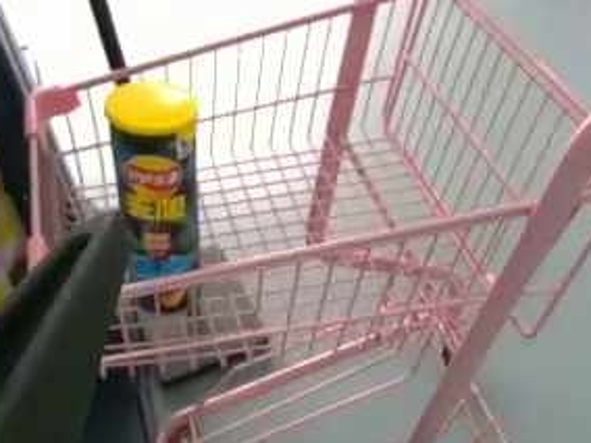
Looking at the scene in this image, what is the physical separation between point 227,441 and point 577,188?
2.803 ft

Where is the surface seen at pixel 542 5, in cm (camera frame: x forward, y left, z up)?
(231.8, -83.6, 73.4)

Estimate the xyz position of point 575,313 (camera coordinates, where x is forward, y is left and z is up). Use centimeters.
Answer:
(137.4, -57.6, -19.0)

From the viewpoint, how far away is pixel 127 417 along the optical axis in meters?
1.09

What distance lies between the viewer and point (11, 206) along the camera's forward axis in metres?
0.77

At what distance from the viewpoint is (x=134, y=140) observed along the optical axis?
0.51 m

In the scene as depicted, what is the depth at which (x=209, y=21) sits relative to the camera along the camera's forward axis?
2294 mm

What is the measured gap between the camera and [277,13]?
91.46 inches

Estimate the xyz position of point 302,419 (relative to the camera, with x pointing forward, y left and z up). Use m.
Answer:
(1.209, -0.012, -0.356)

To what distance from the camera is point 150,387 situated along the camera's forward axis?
47.83 inches

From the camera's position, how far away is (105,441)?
106.5 centimetres

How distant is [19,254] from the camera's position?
2.561 feet

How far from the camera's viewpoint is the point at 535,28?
2.21 m
